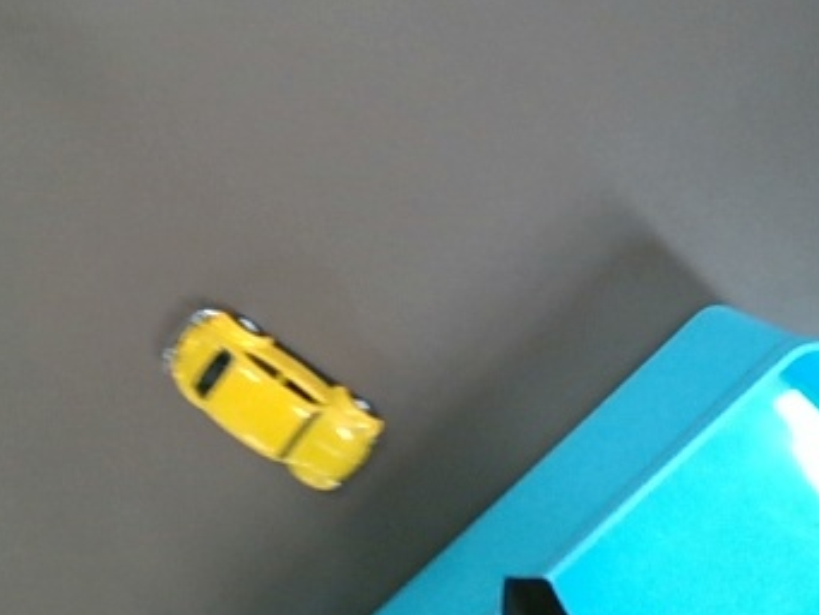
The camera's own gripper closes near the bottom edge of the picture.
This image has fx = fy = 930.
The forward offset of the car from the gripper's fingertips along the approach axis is 11 inches.
